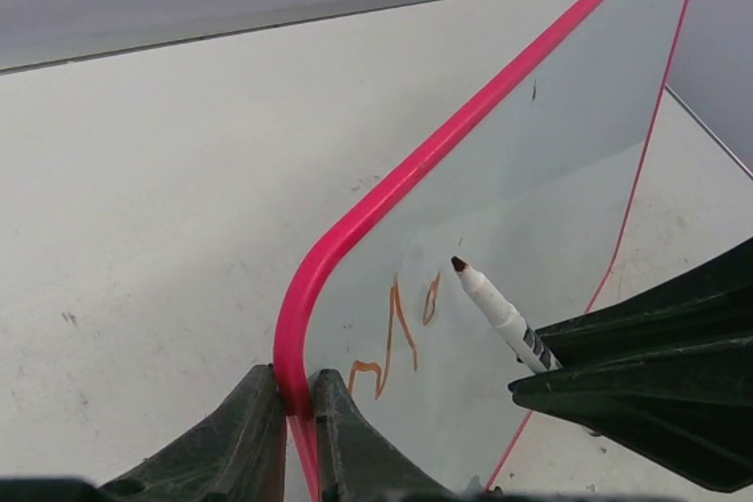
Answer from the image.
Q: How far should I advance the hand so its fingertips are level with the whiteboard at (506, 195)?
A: Approximately 3.4 inches.
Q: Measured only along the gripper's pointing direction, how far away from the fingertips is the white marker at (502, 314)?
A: Approximately 1.5 inches.
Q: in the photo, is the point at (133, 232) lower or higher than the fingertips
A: Higher.
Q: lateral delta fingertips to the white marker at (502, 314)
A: 2.6 inches right.
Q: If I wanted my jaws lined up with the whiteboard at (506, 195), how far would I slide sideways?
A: 2.9 inches right.
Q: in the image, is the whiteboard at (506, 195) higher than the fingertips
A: Yes.
